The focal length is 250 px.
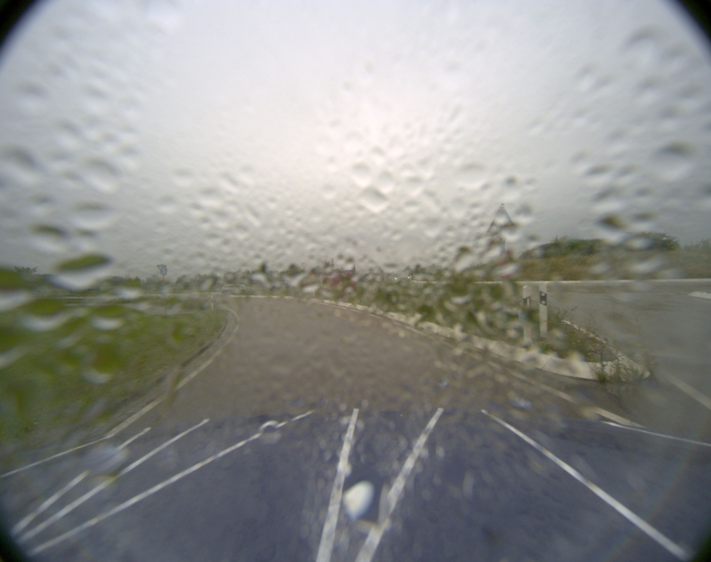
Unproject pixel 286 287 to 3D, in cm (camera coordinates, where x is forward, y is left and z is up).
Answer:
(3083, 865, -42)

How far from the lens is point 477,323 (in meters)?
5.61

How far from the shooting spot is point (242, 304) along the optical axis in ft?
71.8

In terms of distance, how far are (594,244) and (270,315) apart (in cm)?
3735

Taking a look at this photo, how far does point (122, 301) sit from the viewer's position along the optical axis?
96.9 feet

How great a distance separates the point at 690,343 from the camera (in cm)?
495

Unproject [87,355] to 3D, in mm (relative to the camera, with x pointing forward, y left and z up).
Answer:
(6834, 7385, -1948)

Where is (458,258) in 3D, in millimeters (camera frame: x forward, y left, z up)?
(6284, -2553, 632)

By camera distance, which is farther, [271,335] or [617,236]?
[617,236]

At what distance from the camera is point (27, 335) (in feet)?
29.4

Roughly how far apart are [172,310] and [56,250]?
19.1m

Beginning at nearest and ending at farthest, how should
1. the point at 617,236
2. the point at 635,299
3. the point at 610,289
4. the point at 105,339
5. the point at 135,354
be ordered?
the point at 135,354 < the point at 105,339 < the point at 635,299 < the point at 610,289 < the point at 617,236

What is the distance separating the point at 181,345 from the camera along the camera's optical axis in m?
7.68

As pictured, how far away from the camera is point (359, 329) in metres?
8.37

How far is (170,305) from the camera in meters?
21.5

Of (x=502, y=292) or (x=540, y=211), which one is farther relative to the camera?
(x=502, y=292)

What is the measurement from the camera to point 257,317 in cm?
1323

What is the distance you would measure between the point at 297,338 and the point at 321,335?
75 centimetres

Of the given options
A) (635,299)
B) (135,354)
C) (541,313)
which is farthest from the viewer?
(635,299)

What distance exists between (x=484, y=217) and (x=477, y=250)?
2.57 ft

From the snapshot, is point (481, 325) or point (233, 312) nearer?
point (481, 325)

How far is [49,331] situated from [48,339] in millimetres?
1981

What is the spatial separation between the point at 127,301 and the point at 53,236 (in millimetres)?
34827
